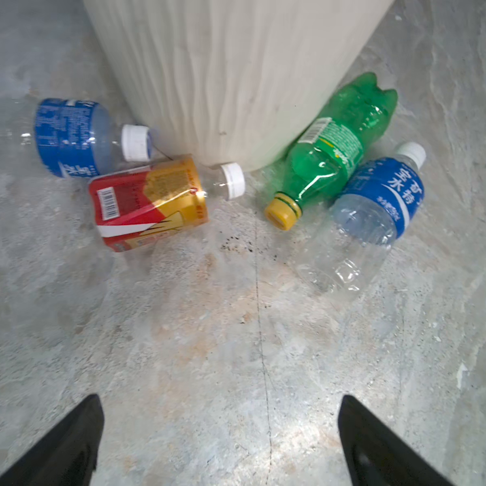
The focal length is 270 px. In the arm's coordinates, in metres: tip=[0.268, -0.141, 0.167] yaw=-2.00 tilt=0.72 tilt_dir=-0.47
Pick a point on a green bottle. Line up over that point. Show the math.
Green bottle: at (329, 155)
Going straight down, the gripper lands at: (210, 357)
Offset right in the image ≈ 0.103 m
Offset up in the image ≈ 0.160 m
Image right, in the arm's axes = (cos(yaw), sin(yaw)) = (cos(-2.00), sin(-2.00)) = (-0.416, -0.909)
Image up, in the arm's axes = (-sin(yaw), cos(yaw)) = (0.909, -0.416)
Move = offset right * image right + offset up * image up = 0.103 * (-0.416, -0.909) + 0.160 * (0.909, -0.416) = (0.103, -0.160) m
New position = tip + move = (0.268, -0.141) + (0.103, -0.160) = (0.371, -0.301) m
Distance to move = sqrt(0.103^2 + (-0.160)^2) = 0.190 m
Already lined up (within 0.02 m)? 0.190 >= 0.02, so no
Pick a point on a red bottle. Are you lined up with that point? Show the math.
Red bottle: at (148, 201)
Going straight down, the gripper lands at: (210, 357)
Offset right in the image ≈ -0.052 m
Offset up in the image ≈ 0.116 m
Image right, in the arm's axes = (cos(yaw), sin(yaw)) = (cos(-2.00), sin(-2.00)) = (-0.416, -0.909)
Image up, in the arm's axes = (-sin(yaw), cos(yaw)) = (0.909, -0.416)
Move = offset right * image right + offset up * image up = -0.052 * (-0.416, -0.909) + 0.116 * (0.909, -0.416) = (0.127, -0.001) m
New position = tip + move = (0.268, -0.141) + (0.127, -0.001) = (0.395, -0.142) m
Distance to move = sqrt(0.127^2 + (-0.001)^2) = 0.127 m
Lined up (within 0.02 m)? 0.127 >= 0.02, so no
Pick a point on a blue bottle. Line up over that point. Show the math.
Blue bottle: at (66, 137)
Going straight down, the gripper lands at: (210, 357)
Offset right in the image ≈ -0.120 m
Offset up in the image ≈ 0.167 m
Image right, in the arm's axes = (cos(yaw), sin(yaw)) = (cos(-2.00), sin(-2.00)) = (-0.416, -0.909)
Image up, in the arm's axes = (-sin(yaw), cos(yaw)) = (0.909, -0.416)
Move = offset right * image right + offset up * image up = -0.120 * (-0.416, -0.909) + 0.167 * (0.909, -0.416) = (0.202, 0.040) m
New position = tip + move = (0.268, -0.141) + (0.202, 0.040) = (0.470, -0.101) m
Distance to move = sqrt(0.202^2 + 0.040^2) = 0.206 m
Already lined up (within 0.02 m)? 0.206 >= 0.02, so no
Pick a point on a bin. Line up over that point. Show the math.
Bin: at (237, 63)
Going straight down, the gripper lands at: (210, 357)
Offset right in the image ≈ 0.012 m
Offset up in the image ≈ 0.159 m
Image right, in the arm's axes = (cos(yaw), sin(yaw)) = (cos(-2.00), sin(-2.00)) = (-0.416, -0.909)
Image up, in the arm's axes = (-sin(yaw), cos(yaw)) = (0.909, -0.416)
Move = offset right * image right + offset up * image up = 0.012 * (-0.416, -0.909) + 0.159 * (0.909, -0.416) = (0.140, -0.077) m
New position = tip + move = (0.268, -0.141) + (0.140, -0.077) = (0.408, -0.218) m
Distance to move = sqrt(0.140^2 + (-0.077)^2) = 0.160 m
Already lined up (within 0.02 m)? 0.160 >= 0.02, so no
